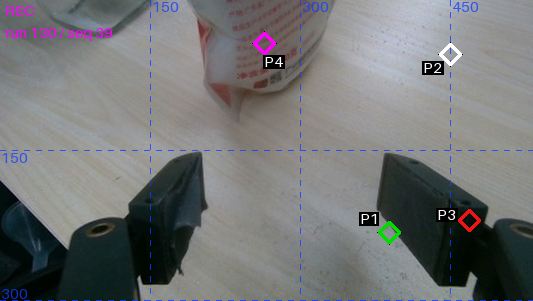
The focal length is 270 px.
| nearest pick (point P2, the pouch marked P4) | The pouch marked P4. |
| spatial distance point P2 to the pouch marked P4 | 0.146m. |
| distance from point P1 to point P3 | 0.068m. |
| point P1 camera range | 0.129m. |
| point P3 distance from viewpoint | 0.065m. |
